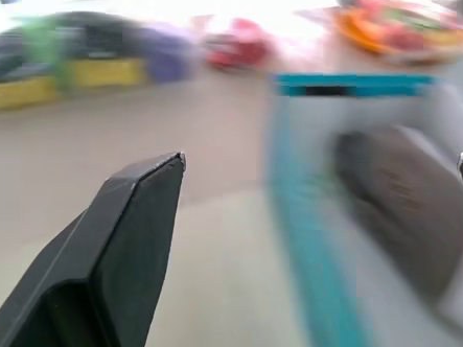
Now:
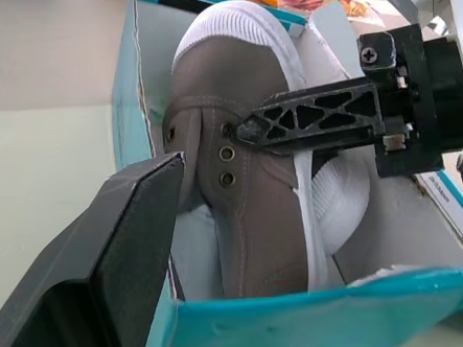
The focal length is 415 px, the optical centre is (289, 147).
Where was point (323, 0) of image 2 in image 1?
[433, 38]
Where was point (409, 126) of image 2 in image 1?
out of view
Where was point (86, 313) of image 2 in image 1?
on the gripper
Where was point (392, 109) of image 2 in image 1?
out of view
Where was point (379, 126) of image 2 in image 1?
out of view
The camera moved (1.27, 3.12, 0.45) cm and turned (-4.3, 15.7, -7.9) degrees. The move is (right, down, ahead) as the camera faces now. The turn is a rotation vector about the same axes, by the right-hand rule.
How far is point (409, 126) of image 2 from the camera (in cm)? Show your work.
Same point in image 1: out of view, so can't triangulate
Depth by eye: about 17.1 cm
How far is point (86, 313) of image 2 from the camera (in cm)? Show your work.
Same point in image 1: it moves with the camera, so can't triangulate
Depth by eye: about 6.0 cm
